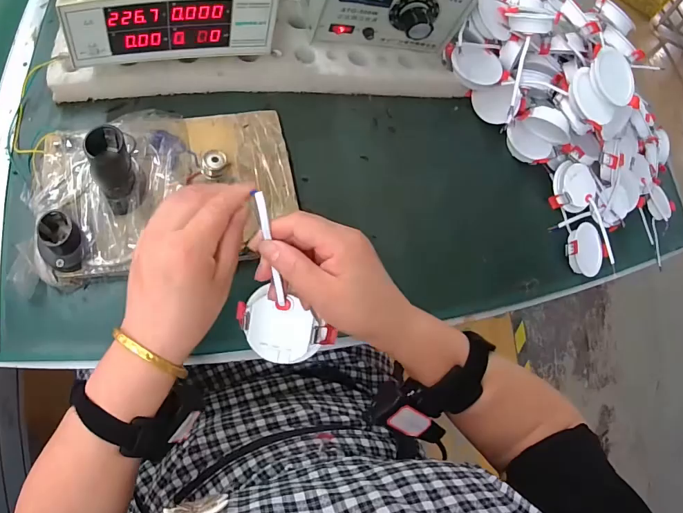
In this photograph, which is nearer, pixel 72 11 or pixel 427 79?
pixel 72 11

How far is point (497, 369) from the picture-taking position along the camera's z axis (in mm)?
317

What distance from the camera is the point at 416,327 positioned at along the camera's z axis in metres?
0.31

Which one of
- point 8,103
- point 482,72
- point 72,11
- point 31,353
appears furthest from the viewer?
point 482,72

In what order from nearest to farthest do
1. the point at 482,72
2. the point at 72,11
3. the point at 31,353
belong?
the point at 72,11 < the point at 31,353 < the point at 482,72

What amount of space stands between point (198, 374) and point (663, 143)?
93.3 centimetres

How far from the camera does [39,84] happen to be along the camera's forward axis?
0.39 metres

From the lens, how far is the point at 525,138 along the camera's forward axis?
0.55 m

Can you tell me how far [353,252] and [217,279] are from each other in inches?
3.79

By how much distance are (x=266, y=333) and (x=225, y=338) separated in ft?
0.18

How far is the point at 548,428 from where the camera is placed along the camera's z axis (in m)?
0.32

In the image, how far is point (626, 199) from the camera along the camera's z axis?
560 mm

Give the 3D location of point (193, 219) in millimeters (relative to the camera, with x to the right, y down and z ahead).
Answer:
(-97, -24, 268)

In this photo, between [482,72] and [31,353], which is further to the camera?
[482,72]

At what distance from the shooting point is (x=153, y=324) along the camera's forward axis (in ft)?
0.87

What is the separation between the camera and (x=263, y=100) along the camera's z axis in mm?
468

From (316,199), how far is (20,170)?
0.34 meters

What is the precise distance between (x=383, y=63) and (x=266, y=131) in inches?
7.32

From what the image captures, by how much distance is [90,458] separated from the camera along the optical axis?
0.24 m

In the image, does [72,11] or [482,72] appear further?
[482,72]

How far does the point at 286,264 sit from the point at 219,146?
0.20m

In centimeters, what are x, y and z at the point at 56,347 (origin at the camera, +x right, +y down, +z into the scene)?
(-27.0, 9.8, 33.7)

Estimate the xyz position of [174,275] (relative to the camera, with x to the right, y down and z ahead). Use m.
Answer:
(-0.106, 0.014, 0.258)
